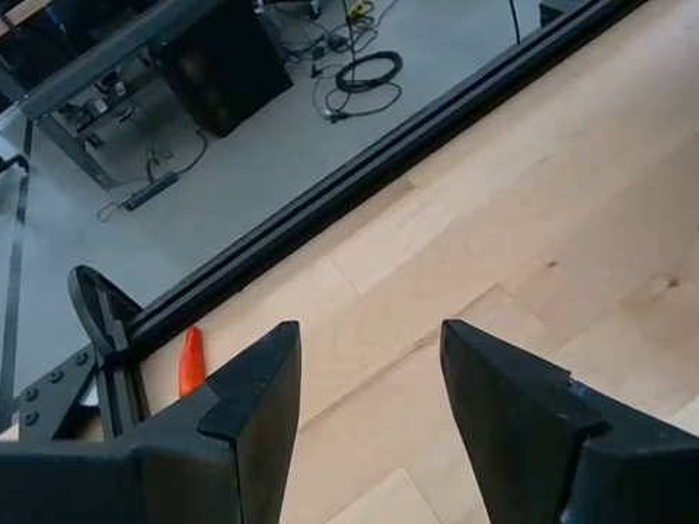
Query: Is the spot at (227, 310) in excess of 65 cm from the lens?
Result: Nope
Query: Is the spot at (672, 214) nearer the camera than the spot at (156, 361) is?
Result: Yep
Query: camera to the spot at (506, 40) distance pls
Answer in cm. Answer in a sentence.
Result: The estimated depth of the spot at (506, 40) from the camera is 182.3 cm.
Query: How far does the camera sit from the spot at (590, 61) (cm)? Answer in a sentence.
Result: In this image, the depth of the spot at (590, 61) is roughly 33.2 cm.
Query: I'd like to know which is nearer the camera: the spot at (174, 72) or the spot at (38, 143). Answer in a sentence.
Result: When the spot at (174, 72) and the spot at (38, 143) are compared by distance to the camera, the closer is the spot at (174, 72).
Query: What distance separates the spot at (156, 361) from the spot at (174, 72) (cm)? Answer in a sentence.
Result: The spot at (156, 361) and the spot at (174, 72) sit about 203.1 cm from each other.
